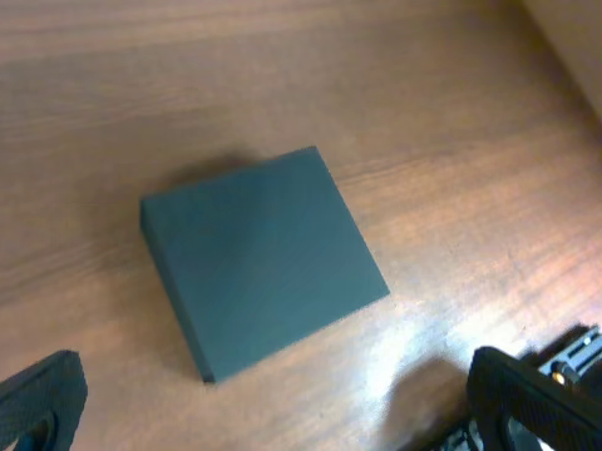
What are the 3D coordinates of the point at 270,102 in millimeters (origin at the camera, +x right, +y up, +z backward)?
(-44, 173, -571)

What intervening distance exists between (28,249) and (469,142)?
65.2 centimetres

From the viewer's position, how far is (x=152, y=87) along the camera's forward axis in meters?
0.512

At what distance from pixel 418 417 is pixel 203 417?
25.5cm

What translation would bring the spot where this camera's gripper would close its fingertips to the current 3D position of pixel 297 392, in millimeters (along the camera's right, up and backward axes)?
(2, -151, -353)

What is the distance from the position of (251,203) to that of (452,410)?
360mm

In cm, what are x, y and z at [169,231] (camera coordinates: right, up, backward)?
(-12.2, -0.5, -37.1)

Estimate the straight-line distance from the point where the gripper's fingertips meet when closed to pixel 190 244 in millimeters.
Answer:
296

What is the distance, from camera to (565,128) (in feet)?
2.649

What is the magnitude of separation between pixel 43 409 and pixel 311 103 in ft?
1.861

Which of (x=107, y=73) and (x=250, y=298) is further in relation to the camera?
(x=107, y=73)

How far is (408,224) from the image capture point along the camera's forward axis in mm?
585

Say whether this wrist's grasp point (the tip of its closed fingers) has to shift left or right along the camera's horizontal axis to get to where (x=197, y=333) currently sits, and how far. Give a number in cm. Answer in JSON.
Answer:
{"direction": "left", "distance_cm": 8.4}

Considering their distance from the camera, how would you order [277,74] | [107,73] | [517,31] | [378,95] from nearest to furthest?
[107,73]
[277,74]
[378,95]
[517,31]

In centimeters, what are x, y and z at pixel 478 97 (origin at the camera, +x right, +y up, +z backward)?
(31.6, 23.0, -74.2)

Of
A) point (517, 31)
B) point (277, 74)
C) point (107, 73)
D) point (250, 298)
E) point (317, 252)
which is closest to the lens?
point (250, 298)

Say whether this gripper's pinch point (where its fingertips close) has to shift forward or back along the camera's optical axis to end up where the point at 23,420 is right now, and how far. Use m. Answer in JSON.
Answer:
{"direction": "back", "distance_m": 0.025}

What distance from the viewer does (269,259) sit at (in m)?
0.397

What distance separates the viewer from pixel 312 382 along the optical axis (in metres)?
0.458

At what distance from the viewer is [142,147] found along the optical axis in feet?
1.571

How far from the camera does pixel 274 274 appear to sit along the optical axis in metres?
0.394

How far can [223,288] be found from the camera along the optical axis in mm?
371

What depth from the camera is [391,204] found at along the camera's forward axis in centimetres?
58.6

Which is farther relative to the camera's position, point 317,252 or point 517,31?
point 517,31

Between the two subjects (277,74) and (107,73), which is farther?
(277,74)

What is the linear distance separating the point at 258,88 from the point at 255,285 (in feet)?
1.028

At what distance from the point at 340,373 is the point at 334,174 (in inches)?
10.22
